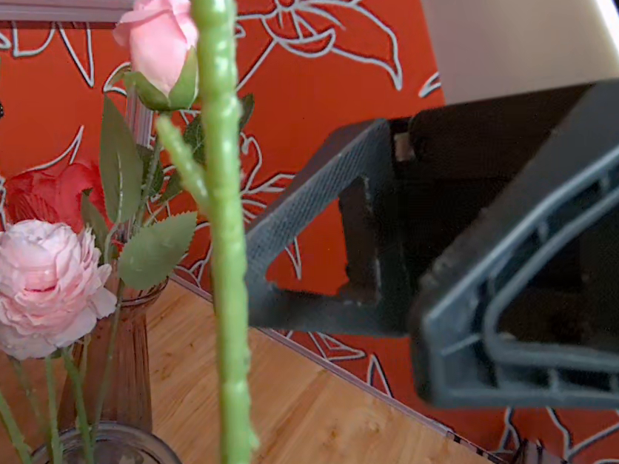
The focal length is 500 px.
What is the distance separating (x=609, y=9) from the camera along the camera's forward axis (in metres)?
0.14

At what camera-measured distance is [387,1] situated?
664 mm

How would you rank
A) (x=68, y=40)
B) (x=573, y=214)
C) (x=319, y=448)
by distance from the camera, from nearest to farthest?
(x=573, y=214) → (x=319, y=448) → (x=68, y=40)

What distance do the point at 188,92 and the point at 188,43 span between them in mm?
25

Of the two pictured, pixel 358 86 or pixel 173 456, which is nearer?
pixel 173 456

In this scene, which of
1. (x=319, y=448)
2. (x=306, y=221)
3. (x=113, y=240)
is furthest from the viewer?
(x=319, y=448)

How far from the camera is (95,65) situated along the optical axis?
2.426 feet

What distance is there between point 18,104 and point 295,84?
39.9cm

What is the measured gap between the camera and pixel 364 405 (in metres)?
0.71

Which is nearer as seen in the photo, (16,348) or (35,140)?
(16,348)

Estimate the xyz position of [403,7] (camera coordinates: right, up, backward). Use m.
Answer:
(0.113, 0.269, -0.659)

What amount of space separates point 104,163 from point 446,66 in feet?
0.67

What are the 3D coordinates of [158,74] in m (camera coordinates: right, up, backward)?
(-0.083, 0.081, -0.260)

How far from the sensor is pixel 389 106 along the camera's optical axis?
2.285ft

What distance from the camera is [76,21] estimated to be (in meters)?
0.68

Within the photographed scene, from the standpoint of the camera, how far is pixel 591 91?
122 mm

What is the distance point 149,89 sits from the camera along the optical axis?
0.26 meters

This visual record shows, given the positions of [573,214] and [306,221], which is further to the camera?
[306,221]

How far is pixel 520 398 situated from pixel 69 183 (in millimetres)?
278

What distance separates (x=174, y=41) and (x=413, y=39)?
47.1 centimetres

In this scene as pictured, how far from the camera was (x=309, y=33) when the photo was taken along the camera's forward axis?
0.71 metres

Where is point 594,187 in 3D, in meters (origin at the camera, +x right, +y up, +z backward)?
(0.055, 0.008, -0.109)

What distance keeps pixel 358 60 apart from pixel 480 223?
0.63m
